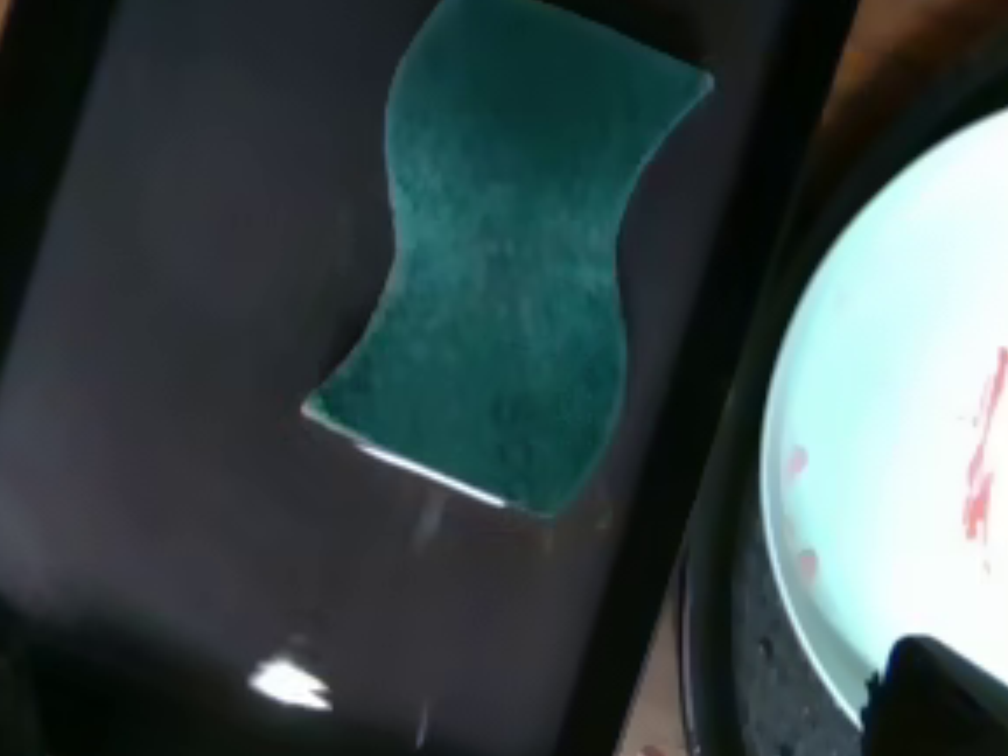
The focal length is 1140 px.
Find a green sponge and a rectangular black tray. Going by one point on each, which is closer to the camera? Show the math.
Green sponge: at (509, 243), depth ≈ 27.0 cm
Rectangular black tray: at (201, 78), depth ≈ 30.2 cm
Compare the depths: 27.0 < 30.2
Closer: green sponge
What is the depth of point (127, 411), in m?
0.303
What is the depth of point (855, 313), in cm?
28.7
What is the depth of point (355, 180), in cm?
30.0
